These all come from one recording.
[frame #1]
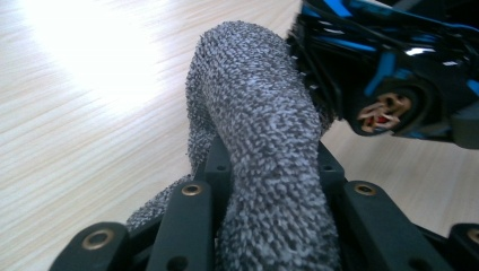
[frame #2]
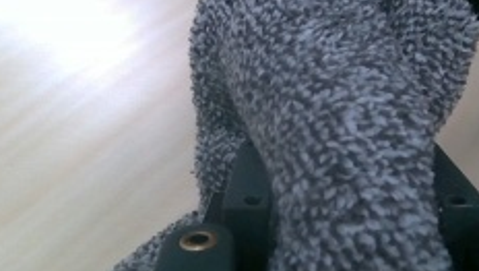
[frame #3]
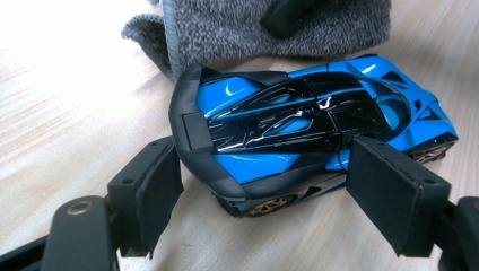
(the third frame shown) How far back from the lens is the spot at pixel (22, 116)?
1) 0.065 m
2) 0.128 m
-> 2)
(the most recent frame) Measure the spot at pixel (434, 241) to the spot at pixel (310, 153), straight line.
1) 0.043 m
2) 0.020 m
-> 1)
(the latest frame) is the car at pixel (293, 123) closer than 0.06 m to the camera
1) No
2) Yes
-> 1)
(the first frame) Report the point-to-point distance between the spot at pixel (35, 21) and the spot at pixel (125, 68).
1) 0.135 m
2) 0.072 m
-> 1)
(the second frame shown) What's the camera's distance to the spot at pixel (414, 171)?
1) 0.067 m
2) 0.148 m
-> 1)
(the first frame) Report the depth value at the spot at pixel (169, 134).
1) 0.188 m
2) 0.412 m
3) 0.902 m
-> 1)
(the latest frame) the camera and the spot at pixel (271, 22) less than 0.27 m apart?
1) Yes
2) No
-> 1)
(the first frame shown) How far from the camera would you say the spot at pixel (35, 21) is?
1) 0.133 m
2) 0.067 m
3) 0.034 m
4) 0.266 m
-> 4)
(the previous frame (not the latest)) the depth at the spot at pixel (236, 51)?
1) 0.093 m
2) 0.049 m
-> 1)
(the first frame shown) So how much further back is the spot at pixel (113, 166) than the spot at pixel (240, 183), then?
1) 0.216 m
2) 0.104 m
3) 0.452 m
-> 2)
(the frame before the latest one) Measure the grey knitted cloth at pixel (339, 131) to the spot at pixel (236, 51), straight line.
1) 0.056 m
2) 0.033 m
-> 2)
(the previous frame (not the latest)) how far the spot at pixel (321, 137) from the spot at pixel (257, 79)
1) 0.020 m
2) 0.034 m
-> 1)
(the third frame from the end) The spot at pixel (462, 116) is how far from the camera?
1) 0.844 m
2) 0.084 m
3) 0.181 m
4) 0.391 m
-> 2)
